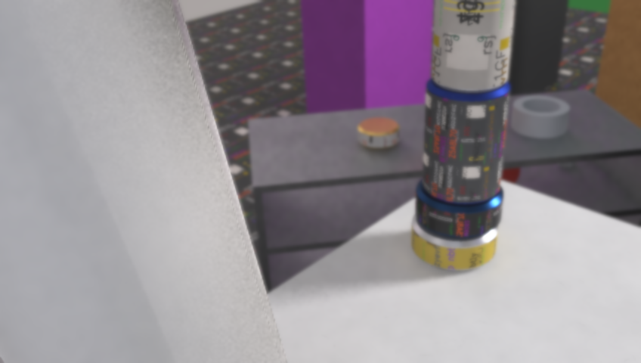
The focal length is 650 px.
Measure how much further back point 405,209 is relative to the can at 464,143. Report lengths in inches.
6.5 inches farther.

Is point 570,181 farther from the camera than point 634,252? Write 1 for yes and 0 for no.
1

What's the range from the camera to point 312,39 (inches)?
115.2 inches or so.

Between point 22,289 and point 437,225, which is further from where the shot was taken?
Probably point 437,225.

